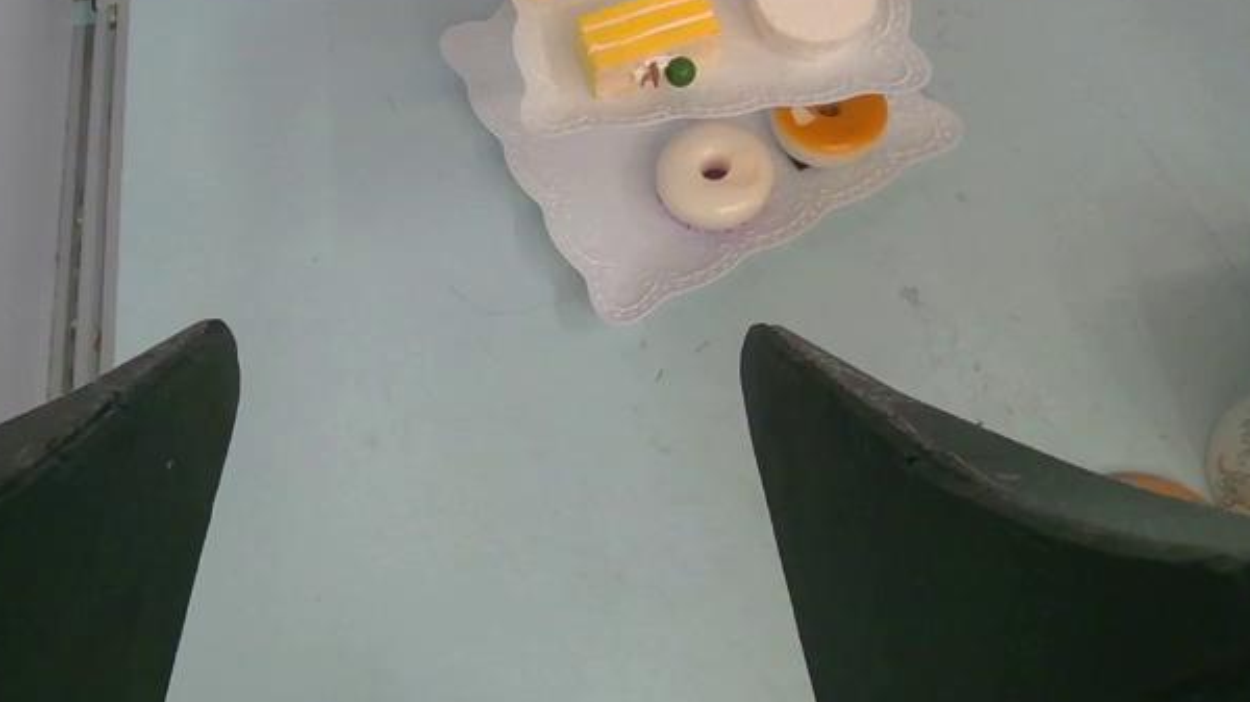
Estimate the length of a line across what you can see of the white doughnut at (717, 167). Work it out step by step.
True size ~ 6.7 cm
Edges: (657, 177), (773, 177)
Size in the image = 773 - 657 = 116 px
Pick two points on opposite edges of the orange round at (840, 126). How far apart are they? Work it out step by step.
True size ~ 6.0 cm
Edges: (785, 135), (888, 119)
Size in the image = sqrt((888 - 785)**2 + (135 - 119)**2) = 104 px
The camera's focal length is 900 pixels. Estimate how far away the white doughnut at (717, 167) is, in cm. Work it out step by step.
Distance from the camera = focal length * true size / size in the image = 900 * 6.7 / 116 = 52.0 cm
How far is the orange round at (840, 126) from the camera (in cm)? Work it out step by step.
Distance from the camera = focal length * true size / size in the image = 900 * 6.0 / 104 = 51.9 cm
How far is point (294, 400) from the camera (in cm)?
55.6
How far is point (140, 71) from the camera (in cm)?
67.9
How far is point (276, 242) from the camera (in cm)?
60.0
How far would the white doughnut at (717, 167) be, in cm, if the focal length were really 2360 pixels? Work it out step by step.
Distance from the camera = focal length * true size / size in the image = 2360 * 6.7 / 116 = 136.3 cm
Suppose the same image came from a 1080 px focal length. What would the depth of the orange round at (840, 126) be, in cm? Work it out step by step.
Distance from the camera = focal length * true size / size in the image = 1080 * 6.0 / 104 = 62.3 cm
